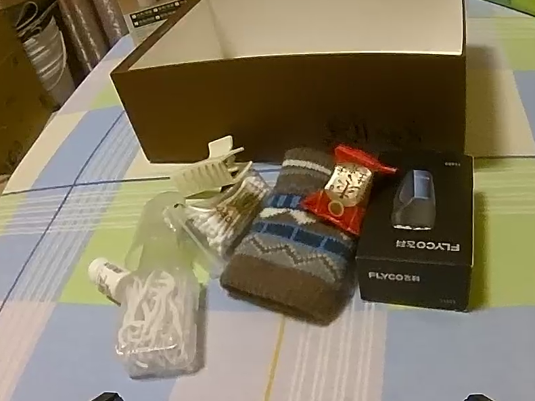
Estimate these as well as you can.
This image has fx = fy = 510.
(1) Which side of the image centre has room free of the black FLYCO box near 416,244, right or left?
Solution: left
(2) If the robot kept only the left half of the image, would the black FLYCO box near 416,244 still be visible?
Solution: no
